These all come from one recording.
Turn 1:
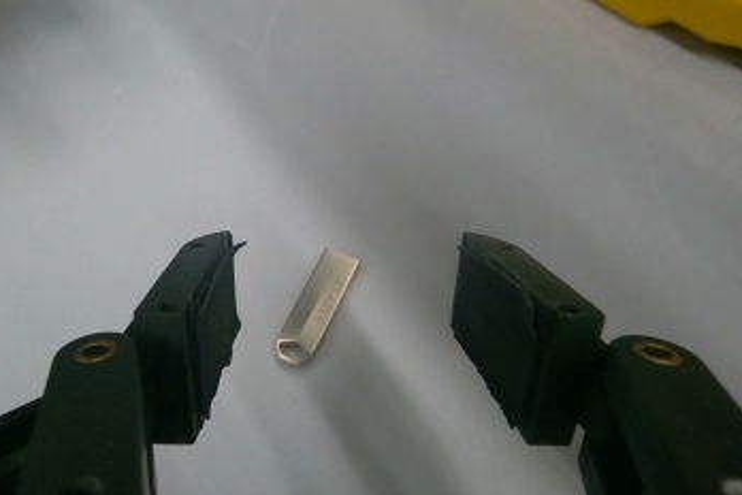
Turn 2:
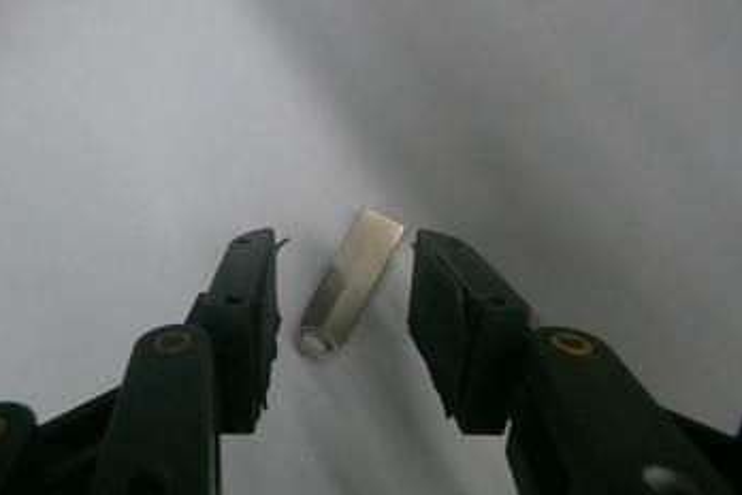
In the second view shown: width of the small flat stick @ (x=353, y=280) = 12mm
